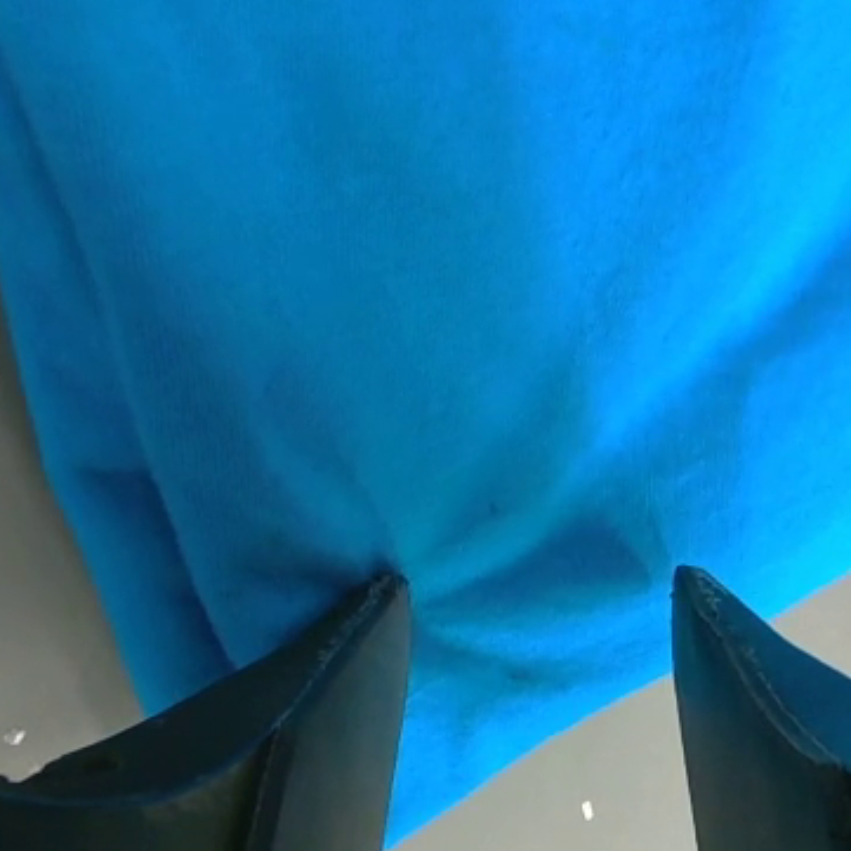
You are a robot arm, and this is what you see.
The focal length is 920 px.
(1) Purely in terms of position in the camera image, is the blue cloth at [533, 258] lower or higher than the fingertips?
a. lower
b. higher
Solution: b
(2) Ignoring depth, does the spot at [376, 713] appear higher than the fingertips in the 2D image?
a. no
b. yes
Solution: a
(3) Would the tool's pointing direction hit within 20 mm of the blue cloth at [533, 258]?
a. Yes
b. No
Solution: b
